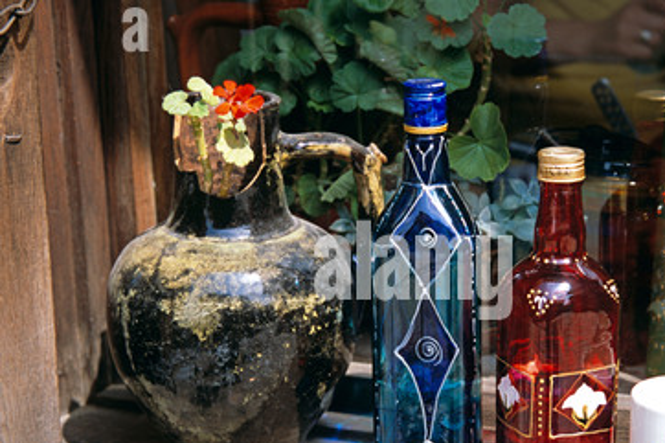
Tell me the width of the blue bottle cap at 425,107 in the real world.
1in

Estimate the distance that separates the blue painted glass bottle at 427,315 and the dark ceramic jug at 234,306.
1. 10in
2. 2in
3. 5in
3

